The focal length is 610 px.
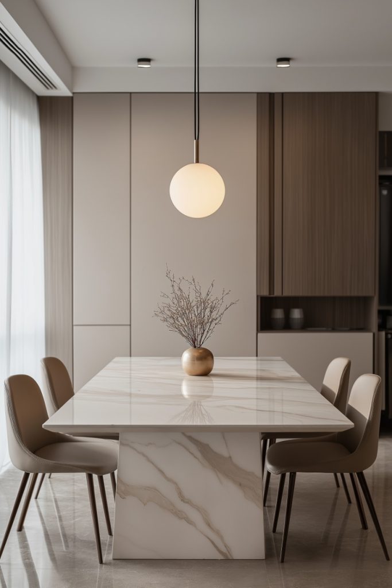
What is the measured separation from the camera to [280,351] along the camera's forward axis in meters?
4.88

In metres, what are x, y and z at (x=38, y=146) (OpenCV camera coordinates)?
(-1.24, -1.16, 4.76)

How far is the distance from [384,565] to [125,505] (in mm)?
1135

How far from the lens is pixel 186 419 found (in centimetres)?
220

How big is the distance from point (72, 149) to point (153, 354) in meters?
1.76

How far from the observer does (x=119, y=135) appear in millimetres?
4824

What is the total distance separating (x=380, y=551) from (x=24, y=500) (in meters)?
1.79

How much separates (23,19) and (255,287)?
2546 millimetres

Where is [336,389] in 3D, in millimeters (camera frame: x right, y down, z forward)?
(750, 510, 3230)

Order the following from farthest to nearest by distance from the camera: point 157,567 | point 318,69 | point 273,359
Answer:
point 318,69 > point 273,359 > point 157,567

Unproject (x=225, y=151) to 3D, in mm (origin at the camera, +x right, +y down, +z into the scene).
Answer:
(234, -1135, 4840)

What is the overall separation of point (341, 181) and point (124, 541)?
131 inches

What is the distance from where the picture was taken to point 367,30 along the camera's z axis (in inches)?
161

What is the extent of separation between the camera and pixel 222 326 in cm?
488

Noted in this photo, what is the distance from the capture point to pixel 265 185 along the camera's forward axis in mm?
4852

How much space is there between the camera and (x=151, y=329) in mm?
4855

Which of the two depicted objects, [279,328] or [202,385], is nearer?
[202,385]

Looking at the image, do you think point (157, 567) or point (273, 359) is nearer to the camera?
point (157, 567)

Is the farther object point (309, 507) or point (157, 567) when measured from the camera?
point (309, 507)

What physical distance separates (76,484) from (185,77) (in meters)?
3.14

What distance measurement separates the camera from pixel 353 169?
15.9 feet

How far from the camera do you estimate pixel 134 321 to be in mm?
4852

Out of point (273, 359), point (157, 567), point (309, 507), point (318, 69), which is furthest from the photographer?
point (318, 69)
